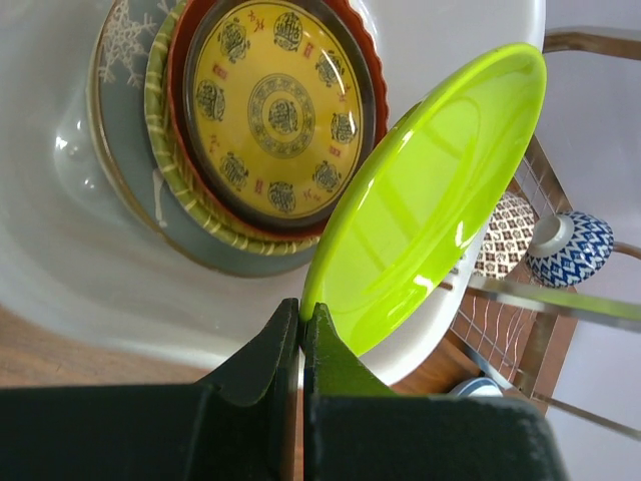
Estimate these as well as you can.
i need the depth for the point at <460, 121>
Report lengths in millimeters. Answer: 167 mm
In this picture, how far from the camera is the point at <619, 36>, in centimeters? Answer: 30.2 cm
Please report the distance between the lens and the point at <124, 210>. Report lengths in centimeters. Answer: 25.3 cm
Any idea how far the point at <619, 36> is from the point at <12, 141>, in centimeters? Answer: 42.8 cm
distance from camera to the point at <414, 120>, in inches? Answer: 4.3 in
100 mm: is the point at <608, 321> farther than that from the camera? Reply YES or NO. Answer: YES
